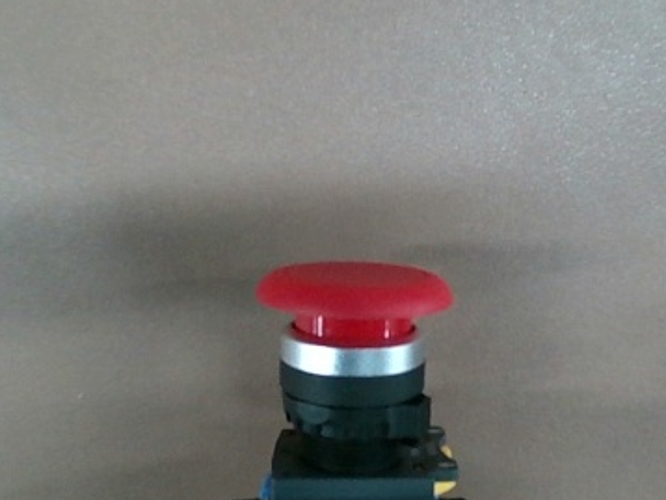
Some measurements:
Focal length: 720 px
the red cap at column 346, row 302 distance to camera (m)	0.13
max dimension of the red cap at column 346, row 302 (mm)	36
